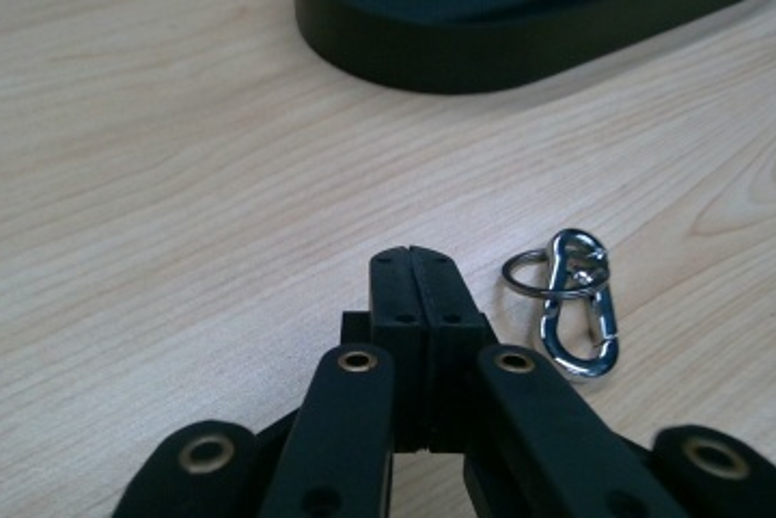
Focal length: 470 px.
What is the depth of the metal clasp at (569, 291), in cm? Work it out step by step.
True size ≈ 4.0 cm
Endpoints: (546, 248), (611, 368)
Size in pixels = √((611 − 546)² + (368 − 248)²) = 136 px
Distance = focal length × true size / size in pixels = 470 × 4.0 / 136 = 13.8 cm
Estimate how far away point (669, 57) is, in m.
0.218
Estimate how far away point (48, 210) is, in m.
0.167
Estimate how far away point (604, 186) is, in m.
0.170
